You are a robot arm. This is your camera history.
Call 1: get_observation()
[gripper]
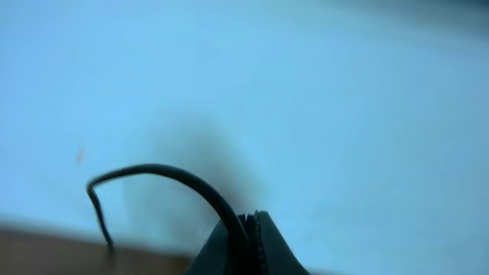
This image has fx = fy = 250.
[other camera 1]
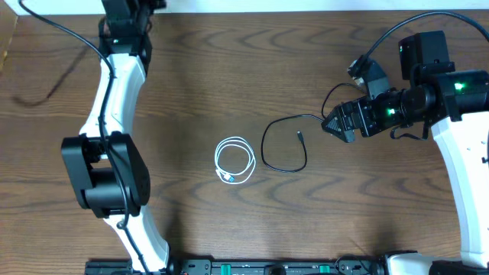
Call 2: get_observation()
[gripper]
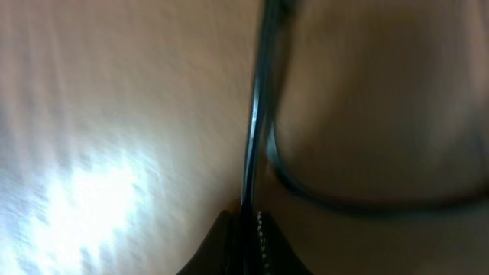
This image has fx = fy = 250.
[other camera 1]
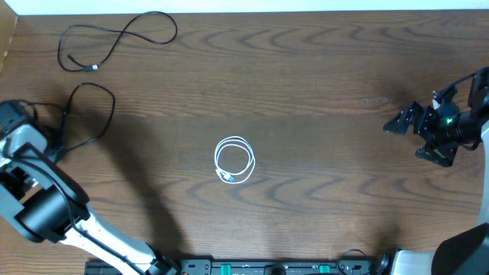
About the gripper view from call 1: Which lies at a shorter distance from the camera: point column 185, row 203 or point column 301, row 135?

point column 301, row 135

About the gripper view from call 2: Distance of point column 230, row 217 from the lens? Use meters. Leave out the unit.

0.089

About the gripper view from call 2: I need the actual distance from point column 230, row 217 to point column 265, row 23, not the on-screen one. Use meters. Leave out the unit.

0.073

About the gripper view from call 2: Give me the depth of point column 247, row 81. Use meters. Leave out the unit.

0.094

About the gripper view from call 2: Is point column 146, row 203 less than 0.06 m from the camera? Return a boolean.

False

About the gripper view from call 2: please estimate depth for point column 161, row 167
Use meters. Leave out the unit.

0.093

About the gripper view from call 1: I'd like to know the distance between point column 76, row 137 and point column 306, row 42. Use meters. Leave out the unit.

0.238

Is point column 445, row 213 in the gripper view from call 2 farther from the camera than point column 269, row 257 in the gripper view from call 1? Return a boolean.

True

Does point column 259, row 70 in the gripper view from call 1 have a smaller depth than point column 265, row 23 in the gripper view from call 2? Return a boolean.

False

